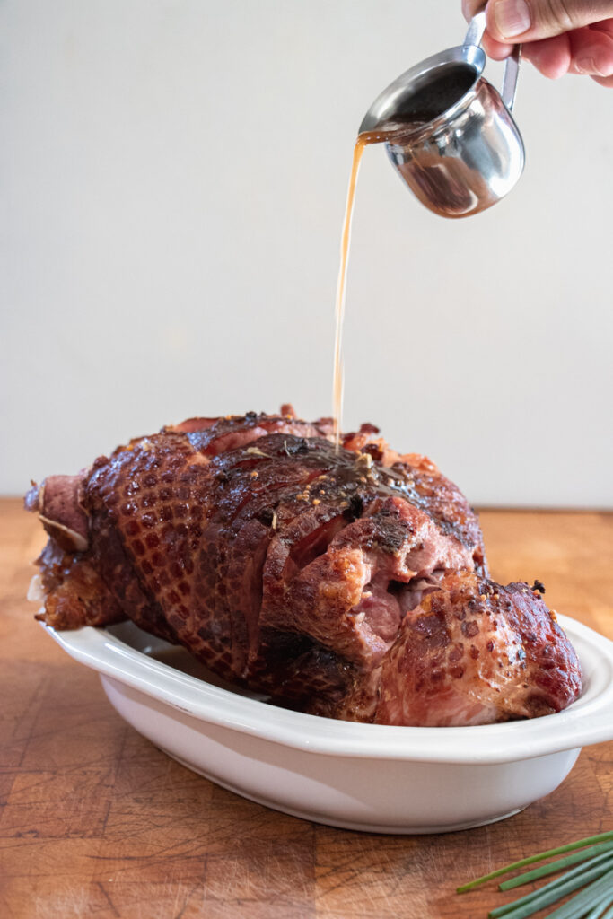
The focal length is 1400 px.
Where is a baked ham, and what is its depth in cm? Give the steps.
Location: (302, 572)
Edges: (35, 489), (577, 663)
Size in pixels = sqrt((577 - 35)^2 + (663 - 489)^2) = 569 px
Actual size: about 24.6 cm
Distance from the camera = focal length * actual size / size in pixels = 1400 * 24.6 / 569 = 60.5 cm
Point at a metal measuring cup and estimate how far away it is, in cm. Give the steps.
Location: (453, 127)
Edges: (459, 216), (473, 17)
Size in pixels = sqrt((473 - 459)^2 + (216 - 17)^2) = 199 px
Actual size: about 9.2 cm
Distance from the camera = focal length * actual size / size in pixels = 1400 * 9.2 / 199 = 64.7 cm
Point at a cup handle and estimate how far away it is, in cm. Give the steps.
Location: (508, 65)
Edges: (473, 15), (512, 110)
Size in pixels = sqrt((512 - 473)^2 + (110 - 15)^2) = 103 px
Actual size: about 4.9 cm
Distance from the camera = focal length * actual size / size in pixels = 1400 * 4.9 / 103 = 66.6 cm
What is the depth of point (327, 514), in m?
0.595
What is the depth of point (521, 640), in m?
0.559
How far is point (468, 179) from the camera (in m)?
0.647
